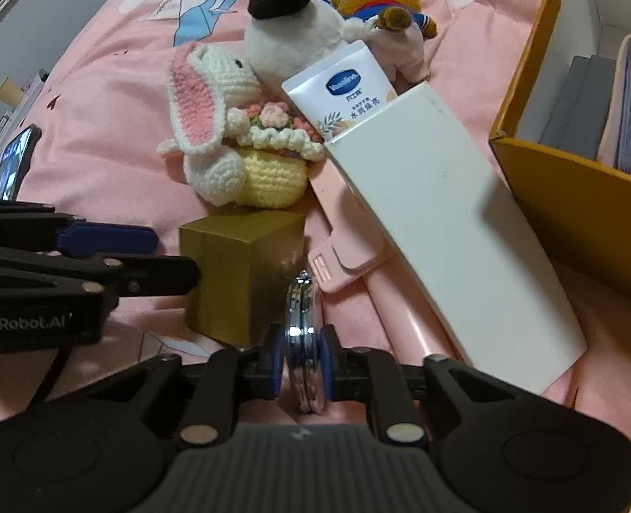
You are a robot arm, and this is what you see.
Question: What distance separates the orange storage box at (x=590, y=197) from the camera?
Answer: 0.091 m

Question: Depth reading at the Vaseline tube at (x=342, y=89)?
Answer: 0.185 m

Question: Quick one: depth of the crochet bunny at (x=216, y=122)?
Answer: 0.162 m

Question: Is the spot at pixel (x=577, y=312) at less than 0.2 m from the camera?
Answer: yes

